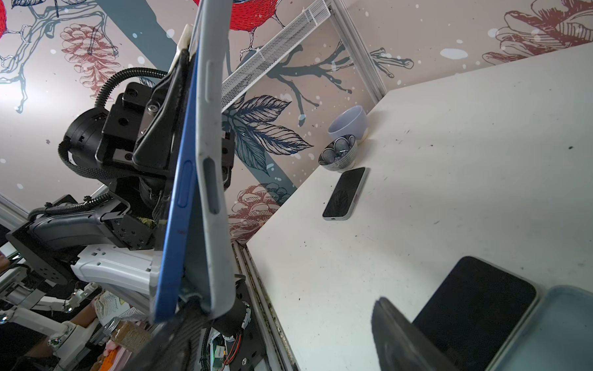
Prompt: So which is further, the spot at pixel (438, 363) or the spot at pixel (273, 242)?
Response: The spot at pixel (273, 242)

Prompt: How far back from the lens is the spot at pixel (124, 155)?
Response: 0.168 metres

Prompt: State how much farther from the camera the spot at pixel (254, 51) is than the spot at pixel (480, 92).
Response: 0.178 metres

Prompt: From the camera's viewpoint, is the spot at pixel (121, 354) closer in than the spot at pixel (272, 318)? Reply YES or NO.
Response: NO

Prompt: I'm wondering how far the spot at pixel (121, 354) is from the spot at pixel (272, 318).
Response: 0.524 metres

